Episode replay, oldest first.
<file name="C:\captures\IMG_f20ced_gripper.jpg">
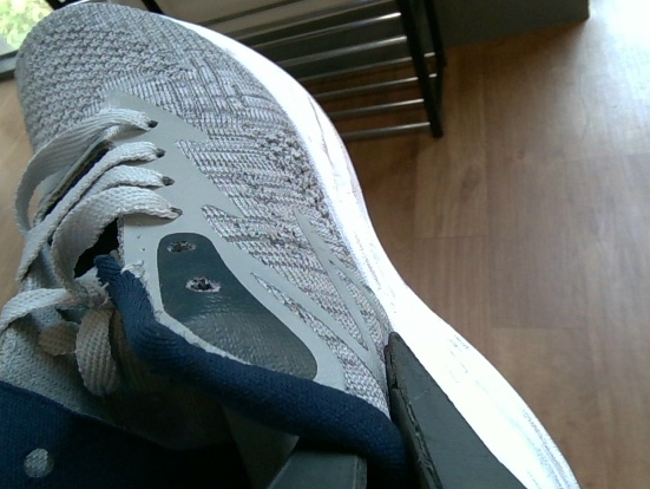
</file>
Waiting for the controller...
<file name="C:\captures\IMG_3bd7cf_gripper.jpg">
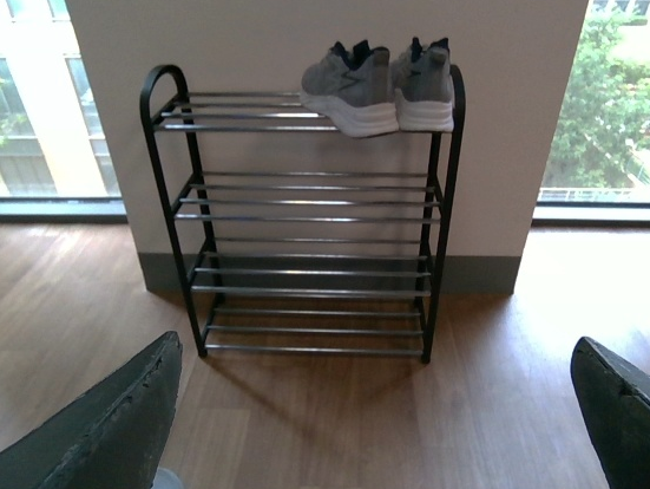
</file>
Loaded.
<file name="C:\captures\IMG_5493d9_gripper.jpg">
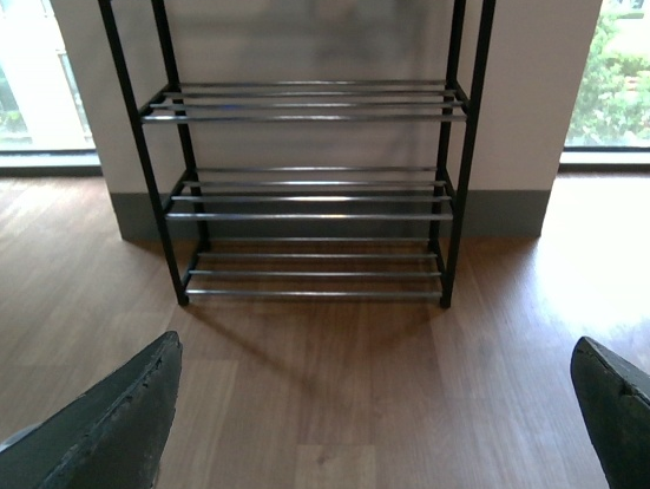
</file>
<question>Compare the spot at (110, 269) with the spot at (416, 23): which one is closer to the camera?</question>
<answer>When the spot at (110, 269) and the spot at (416, 23) are compared by distance to the camera, the closer is the spot at (416, 23).</answer>
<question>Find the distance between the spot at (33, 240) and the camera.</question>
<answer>The camera sees the spot at (33, 240) at a depth of 1141mm.</answer>
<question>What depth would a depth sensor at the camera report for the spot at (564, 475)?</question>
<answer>From the lens, the spot at (564, 475) is about 611mm away.</answer>
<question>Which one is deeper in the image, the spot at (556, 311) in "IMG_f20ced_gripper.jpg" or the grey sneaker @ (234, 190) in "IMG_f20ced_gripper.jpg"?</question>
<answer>Ranking the grey sneaker @ (234, 190) in "IMG_f20ced_gripper.jpg" and the spot at (556, 311) in "IMG_f20ced_gripper.jpg" by depth, the farther comes out as the spot at (556, 311) in "IMG_f20ced_gripper.jpg".</answer>
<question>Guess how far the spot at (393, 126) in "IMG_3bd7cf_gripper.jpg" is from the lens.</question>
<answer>Seen from the camera, the spot at (393, 126) in "IMG_3bd7cf_gripper.jpg" lies at a depth of 647mm.</answer>
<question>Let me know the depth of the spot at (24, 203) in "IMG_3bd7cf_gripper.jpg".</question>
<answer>Measured from the camera, the spot at (24, 203) in "IMG_3bd7cf_gripper.jpg" is 1490mm away.</answer>
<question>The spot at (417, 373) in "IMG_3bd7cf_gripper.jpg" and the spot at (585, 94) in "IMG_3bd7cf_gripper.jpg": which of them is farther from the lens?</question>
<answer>Comparing the spot at (585, 94) in "IMG_3bd7cf_gripper.jpg" and the spot at (417, 373) in "IMG_3bd7cf_gripper.jpg", the more distant object is the spot at (585, 94) in "IMG_3bd7cf_gripper.jpg".</answer>
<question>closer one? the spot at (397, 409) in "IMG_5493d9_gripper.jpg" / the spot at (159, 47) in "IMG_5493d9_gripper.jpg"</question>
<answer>Between the spot at (159, 47) in "IMG_5493d9_gripper.jpg" and the spot at (397, 409) in "IMG_5493d9_gripper.jpg", the nearer to the camera turns out to be the spot at (397, 409) in "IMG_5493d9_gripper.jpg".</answer>
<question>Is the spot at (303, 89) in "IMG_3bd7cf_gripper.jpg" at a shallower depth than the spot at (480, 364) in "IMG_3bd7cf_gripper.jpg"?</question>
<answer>yes</answer>
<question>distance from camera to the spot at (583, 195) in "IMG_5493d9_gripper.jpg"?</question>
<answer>The camera depth at the spot at (583, 195) in "IMG_5493d9_gripper.jpg" is 1274mm.</answer>
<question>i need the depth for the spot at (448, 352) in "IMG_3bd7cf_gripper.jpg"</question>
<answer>Measured from the camera, the spot at (448, 352) in "IMG_3bd7cf_gripper.jpg" is 999mm away.</answer>
